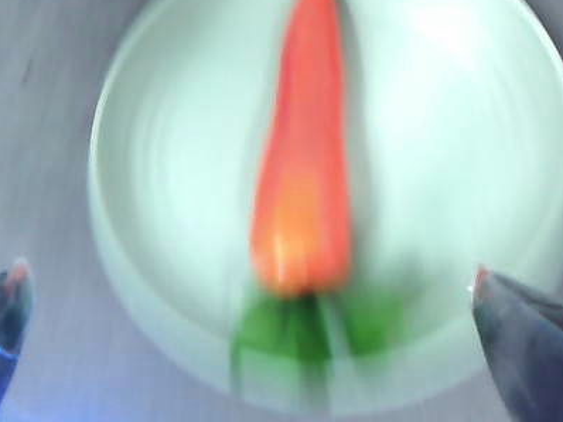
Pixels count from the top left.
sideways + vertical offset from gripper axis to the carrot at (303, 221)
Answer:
Move the gripper 1.8 cm to the right and 3.5 cm down.
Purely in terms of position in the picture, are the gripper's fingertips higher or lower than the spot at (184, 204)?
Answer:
The gripper's fingertips are lower in the picture.
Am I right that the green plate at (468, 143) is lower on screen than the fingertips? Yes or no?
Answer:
No.
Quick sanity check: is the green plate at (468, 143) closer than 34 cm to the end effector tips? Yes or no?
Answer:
Yes
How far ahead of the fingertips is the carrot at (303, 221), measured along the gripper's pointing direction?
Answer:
I'd say 9.8 cm.
